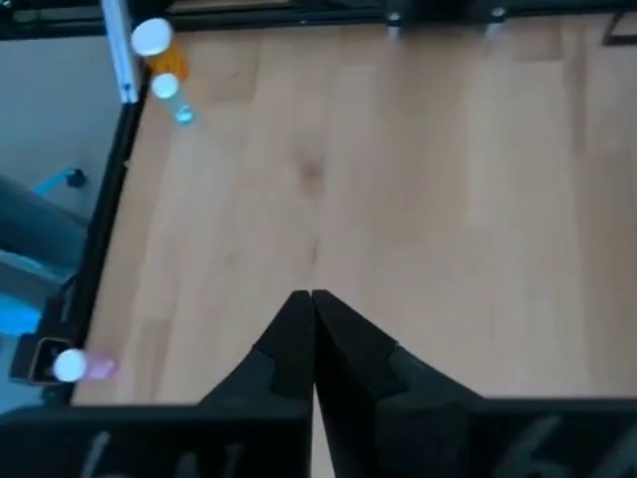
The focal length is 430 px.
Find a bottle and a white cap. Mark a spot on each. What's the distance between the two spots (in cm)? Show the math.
Bottle: pixel (167, 92), depth ≈ 46.3 cm
White cap: pixel (153, 32), depth ≈ 48.2 cm
Offset in the image plane ≈ 7.7 cm
Depth offset = 48.2 − 46.3 = 1.9 cm
Straight-line distance = √(offset in the image plane² + depth offset²) = √(7.7² + 1.9²) = 7.9 cm
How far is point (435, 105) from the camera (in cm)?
45.9
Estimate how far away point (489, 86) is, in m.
0.45
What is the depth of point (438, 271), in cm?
40.4
